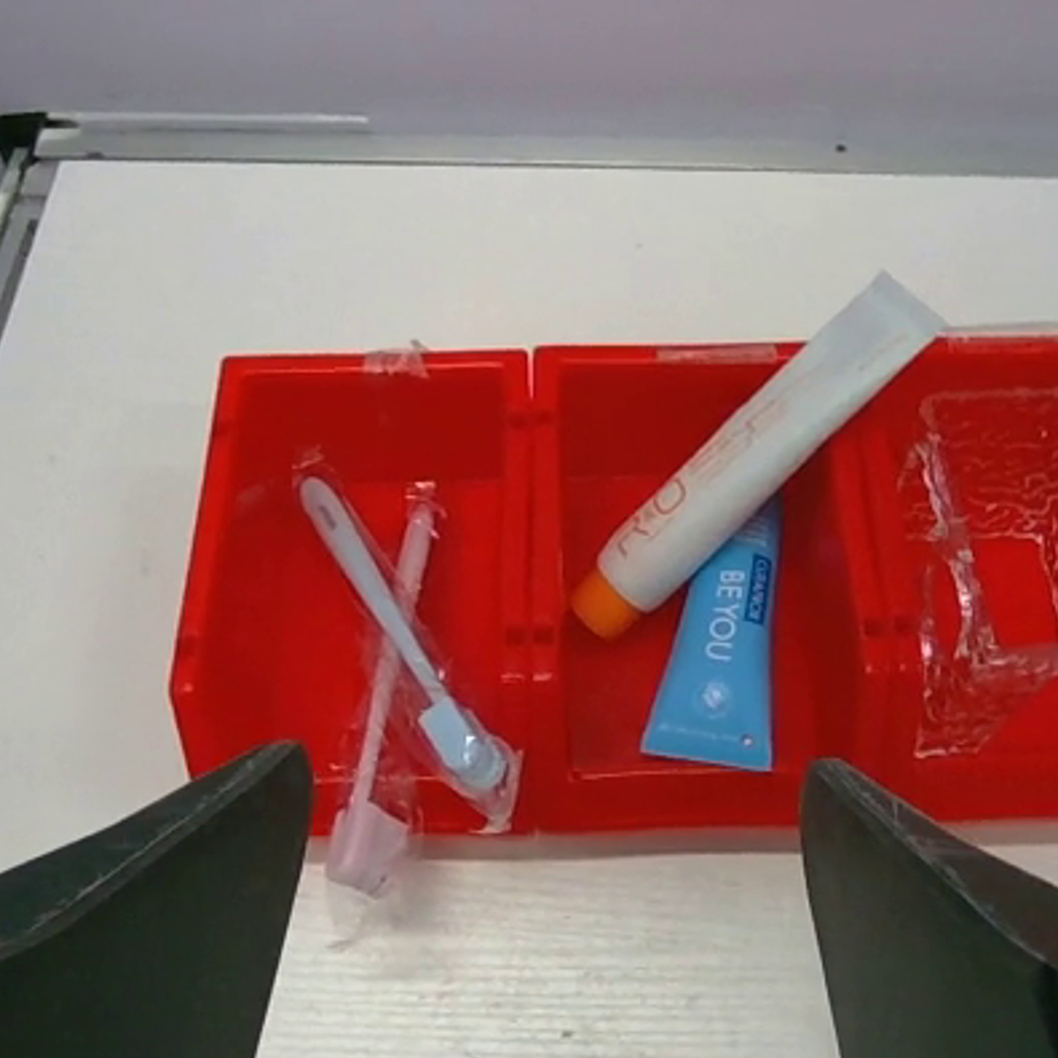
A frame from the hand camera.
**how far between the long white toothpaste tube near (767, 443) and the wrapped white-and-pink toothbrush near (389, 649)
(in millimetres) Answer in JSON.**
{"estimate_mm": 159}

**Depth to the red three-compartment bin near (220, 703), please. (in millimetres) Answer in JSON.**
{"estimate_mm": 368}

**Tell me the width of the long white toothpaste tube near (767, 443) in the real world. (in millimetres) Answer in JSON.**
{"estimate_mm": 32}

